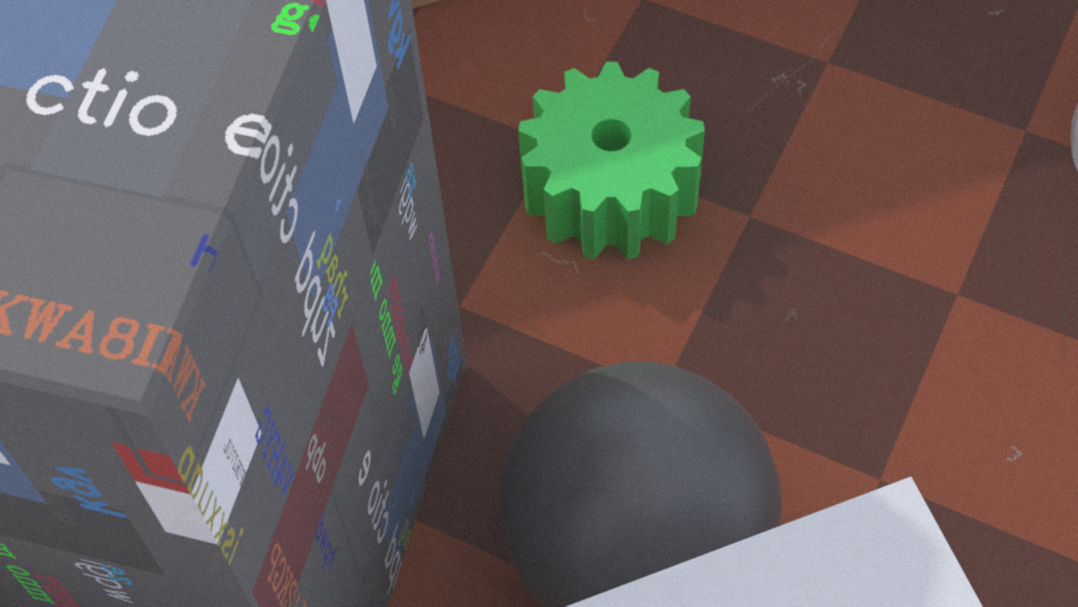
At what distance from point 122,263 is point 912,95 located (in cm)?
18.1

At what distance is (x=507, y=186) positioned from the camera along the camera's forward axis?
0.280m

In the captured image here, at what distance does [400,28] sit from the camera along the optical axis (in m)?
0.184

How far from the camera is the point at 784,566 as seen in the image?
18.1cm

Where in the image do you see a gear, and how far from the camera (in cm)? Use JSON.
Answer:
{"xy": [611, 160], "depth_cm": 26.4}

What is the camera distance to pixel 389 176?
192 millimetres

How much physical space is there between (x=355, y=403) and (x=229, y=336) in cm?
5.0

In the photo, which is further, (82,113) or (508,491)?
(508,491)

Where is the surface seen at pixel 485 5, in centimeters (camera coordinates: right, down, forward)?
(-1.0, -5.6, 30.1)

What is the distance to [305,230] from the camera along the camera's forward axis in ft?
0.542

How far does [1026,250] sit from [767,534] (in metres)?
0.108

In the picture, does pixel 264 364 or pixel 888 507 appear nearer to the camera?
pixel 264 364

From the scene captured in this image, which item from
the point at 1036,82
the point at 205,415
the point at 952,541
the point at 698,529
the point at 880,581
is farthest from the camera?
the point at 1036,82

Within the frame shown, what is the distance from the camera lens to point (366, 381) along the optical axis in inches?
7.93

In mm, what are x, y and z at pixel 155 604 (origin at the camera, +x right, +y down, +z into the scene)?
(-44, 34, 183)

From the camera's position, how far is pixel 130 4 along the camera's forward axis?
15.6 cm

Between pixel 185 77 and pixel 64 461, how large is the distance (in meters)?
0.038

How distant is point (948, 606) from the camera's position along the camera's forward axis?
178mm
